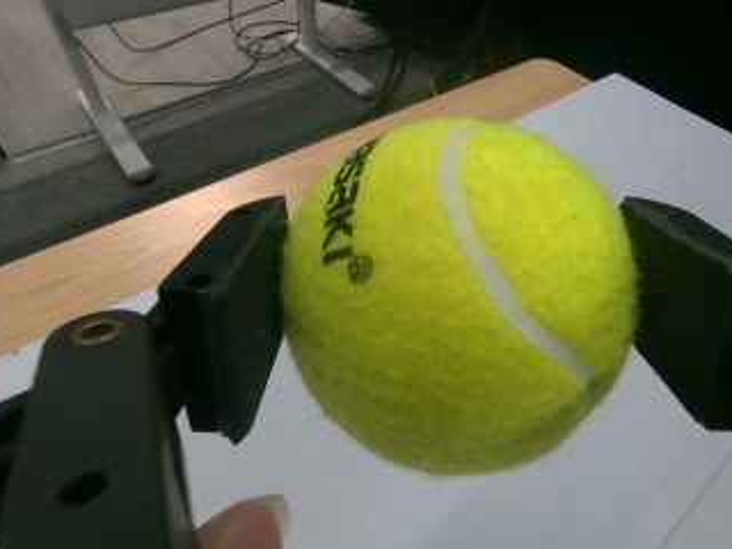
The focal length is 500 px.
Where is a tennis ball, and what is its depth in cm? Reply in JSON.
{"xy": [458, 271], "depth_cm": 6.3}
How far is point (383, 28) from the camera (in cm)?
221.0
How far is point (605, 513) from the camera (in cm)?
24.9
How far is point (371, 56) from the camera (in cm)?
206.7
